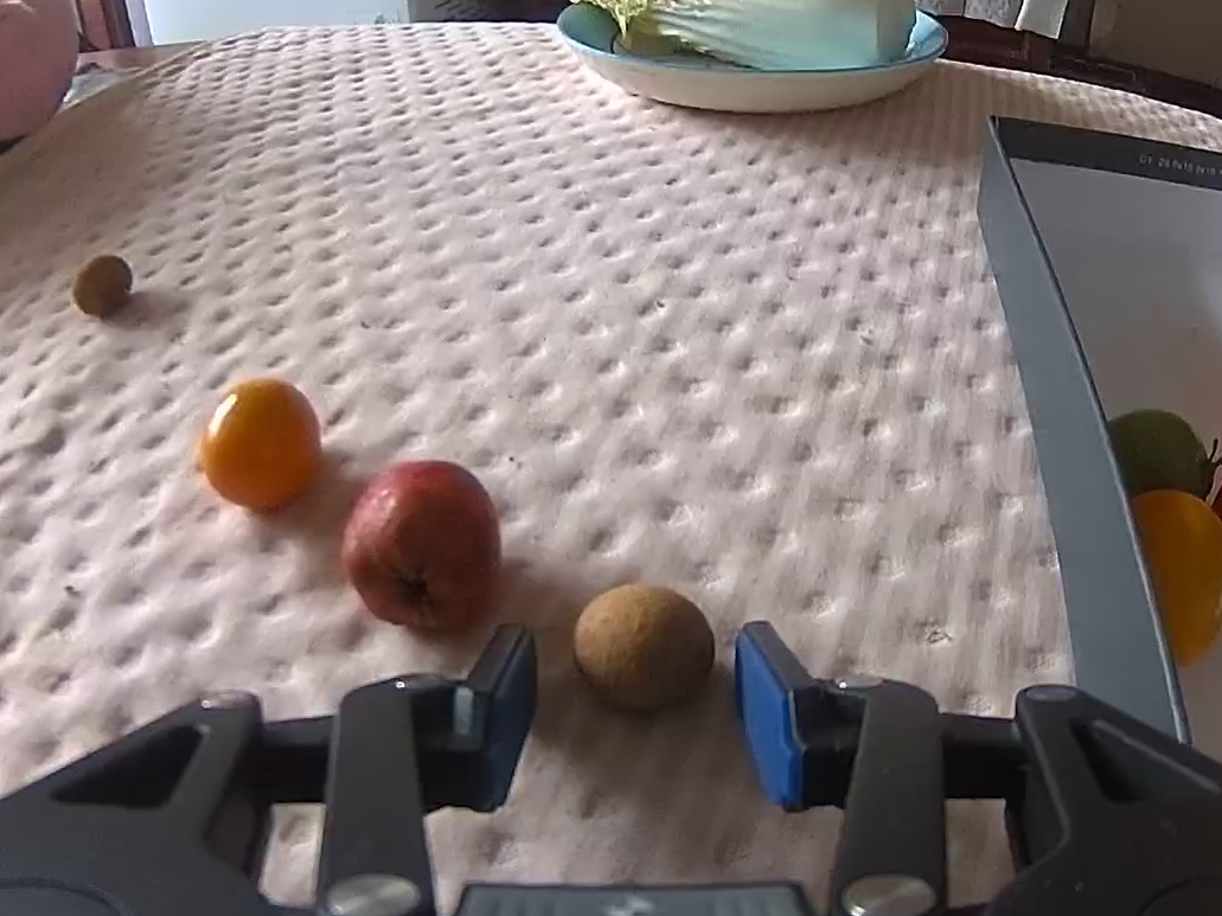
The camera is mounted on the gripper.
How wide is the red fruit at (418,532) from the gripper's point of view?
Answer: Roughly 3.3 cm.
Compute the depth of the red fruit at (418,532) in camera coordinates.
Answer: Roughly 16.9 cm.
Which has the larger distance to the camera, the shallow box at (1163,276) or the yellow fruit at (1183,538)?
Answer: The shallow box.
